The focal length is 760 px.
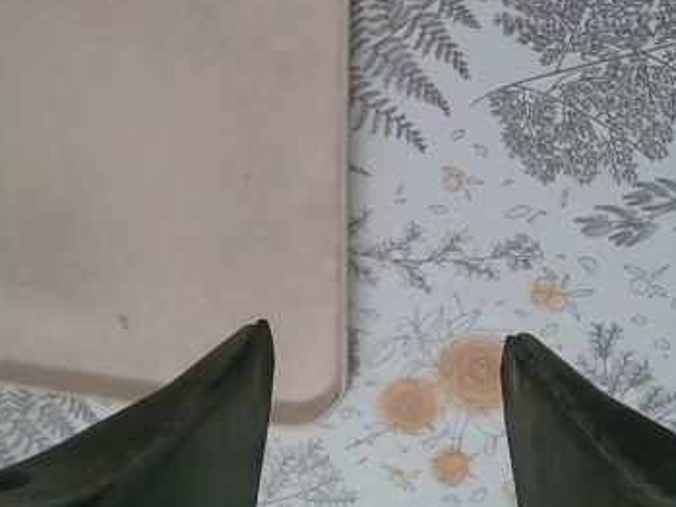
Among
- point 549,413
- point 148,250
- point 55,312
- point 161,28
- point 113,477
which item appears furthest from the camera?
point 55,312

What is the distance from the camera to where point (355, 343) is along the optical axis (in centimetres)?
37.8

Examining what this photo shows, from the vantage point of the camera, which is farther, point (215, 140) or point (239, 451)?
point (215, 140)

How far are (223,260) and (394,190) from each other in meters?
0.10

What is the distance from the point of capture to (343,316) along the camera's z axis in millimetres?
361

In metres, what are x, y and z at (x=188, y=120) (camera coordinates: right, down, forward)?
(-0.070, -0.063, 0.369)

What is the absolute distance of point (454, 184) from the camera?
33.9 cm

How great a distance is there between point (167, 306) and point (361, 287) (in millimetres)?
106

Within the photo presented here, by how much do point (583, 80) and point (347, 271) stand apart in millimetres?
135

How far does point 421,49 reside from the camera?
12.87 inches

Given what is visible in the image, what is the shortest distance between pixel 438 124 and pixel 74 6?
18.4 centimetres

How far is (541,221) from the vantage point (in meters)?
0.33

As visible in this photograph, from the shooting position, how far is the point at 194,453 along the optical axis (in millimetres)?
94

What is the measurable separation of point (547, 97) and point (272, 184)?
0.13 meters

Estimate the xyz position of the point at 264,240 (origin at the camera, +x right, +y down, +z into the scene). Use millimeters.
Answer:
(-35, -6, 375)

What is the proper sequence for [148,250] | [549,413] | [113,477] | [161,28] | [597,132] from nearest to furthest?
[113,477] < [549,413] < [597,132] < [161,28] < [148,250]

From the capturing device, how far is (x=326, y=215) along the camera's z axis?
36.0 centimetres

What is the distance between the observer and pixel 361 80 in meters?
0.34

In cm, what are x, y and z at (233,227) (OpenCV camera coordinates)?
(-5.0, -1.3, 37.8)

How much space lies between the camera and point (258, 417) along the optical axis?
5.35 inches

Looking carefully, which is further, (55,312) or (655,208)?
(55,312)

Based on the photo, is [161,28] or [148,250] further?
[148,250]

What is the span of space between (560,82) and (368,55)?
8.4cm
